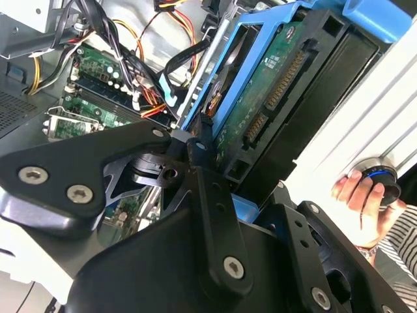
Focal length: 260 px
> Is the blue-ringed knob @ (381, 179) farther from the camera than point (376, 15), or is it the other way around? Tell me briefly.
The blue-ringed knob @ (381, 179) lies farther out.
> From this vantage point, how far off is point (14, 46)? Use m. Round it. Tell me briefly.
0.21 metres or so.
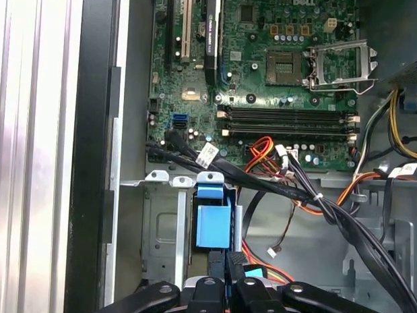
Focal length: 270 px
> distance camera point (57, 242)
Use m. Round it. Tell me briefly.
Looks like 0.33 metres.
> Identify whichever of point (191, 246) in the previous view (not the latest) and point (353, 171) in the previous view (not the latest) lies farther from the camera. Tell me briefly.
That would be point (353, 171) in the previous view (not the latest).
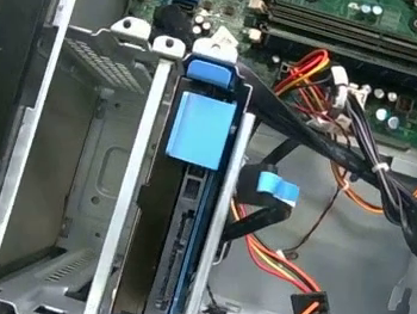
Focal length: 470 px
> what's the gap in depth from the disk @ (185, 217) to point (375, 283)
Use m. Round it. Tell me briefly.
0.15 metres behind.
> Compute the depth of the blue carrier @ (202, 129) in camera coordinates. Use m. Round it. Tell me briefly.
The blue carrier @ (202, 129) sits about 0.18 metres away.
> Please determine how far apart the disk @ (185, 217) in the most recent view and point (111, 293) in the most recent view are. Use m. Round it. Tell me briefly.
About 0.04 metres apart.
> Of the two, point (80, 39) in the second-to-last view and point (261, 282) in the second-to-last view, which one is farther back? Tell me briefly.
Point (80, 39) in the second-to-last view is further away.
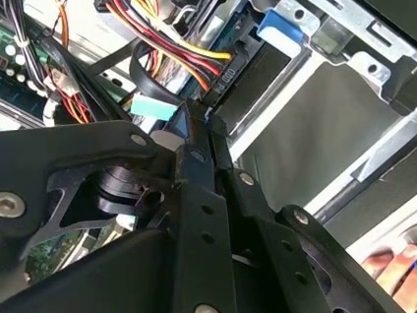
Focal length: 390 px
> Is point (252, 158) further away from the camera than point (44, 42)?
Yes
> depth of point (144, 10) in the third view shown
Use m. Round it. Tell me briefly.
Maybe 0.33 metres.
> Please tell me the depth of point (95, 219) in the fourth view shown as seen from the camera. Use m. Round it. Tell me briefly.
Close to 0.11 metres.
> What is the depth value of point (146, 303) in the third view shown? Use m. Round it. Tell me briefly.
About 0.19 metres.
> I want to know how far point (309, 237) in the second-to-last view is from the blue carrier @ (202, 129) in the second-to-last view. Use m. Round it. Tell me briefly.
It's about 0.18 metres.
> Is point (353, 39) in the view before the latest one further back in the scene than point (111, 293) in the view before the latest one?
Yes
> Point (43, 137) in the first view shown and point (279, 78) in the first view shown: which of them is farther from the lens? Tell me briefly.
Point (43, 137) in the first view shown, I'd say.
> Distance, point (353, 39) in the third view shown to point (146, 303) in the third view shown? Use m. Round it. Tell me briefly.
0.22 metres or so.
